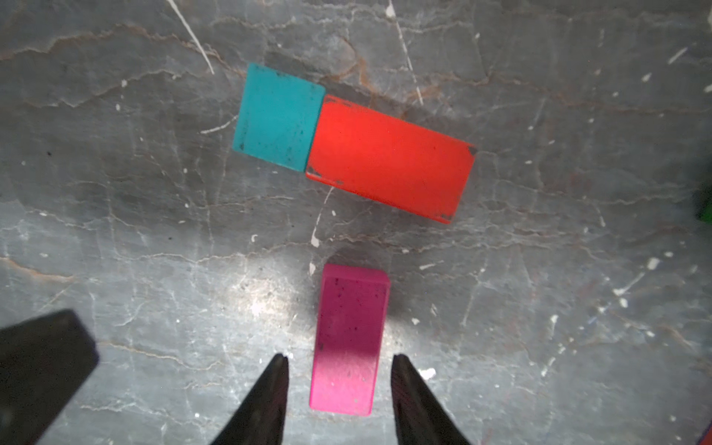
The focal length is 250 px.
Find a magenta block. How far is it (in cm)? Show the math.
Pixel: (350, 335)
Opposite edges: (315, 336), (381, 344)
Span in the image = √((381 − 315)² + (344 − 336)²) = 66 px
Real span ≈ 2.7 cm
Depth = focal length × real span ÷ span in the image = 250 × 2.7 ÷ 66 = 10.2 cm
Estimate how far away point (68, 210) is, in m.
0.115
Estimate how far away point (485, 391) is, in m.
0.125
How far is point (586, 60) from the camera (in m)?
0.099
